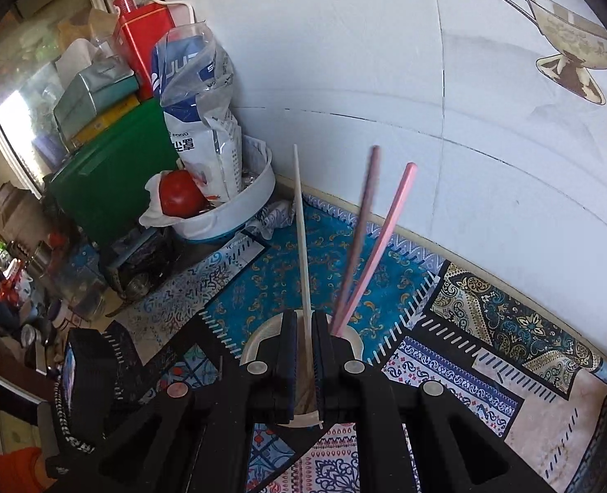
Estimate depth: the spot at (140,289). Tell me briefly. Relative to the camera, the spot at (140,289) sits at a depth of 13.0 inches.
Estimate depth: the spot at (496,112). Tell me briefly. Relative to the camera, the spot at (496,112) sits at a depth of 4.9 inches.
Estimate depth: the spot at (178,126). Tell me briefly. Relative to the camera, the spot at (178,126) sits at a depth of 9.2 inches.
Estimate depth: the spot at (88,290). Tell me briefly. Relative to the camera, the spot at (88,290) sits at a depth of 14.7 inches.
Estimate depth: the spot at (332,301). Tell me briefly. Relative to the camera, the spot at (332,301) sits at a depth of 11.7 inches.
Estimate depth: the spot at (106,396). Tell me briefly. Relative to the camera, the spot at (106,396) sits at a depth of 4.0 inches.
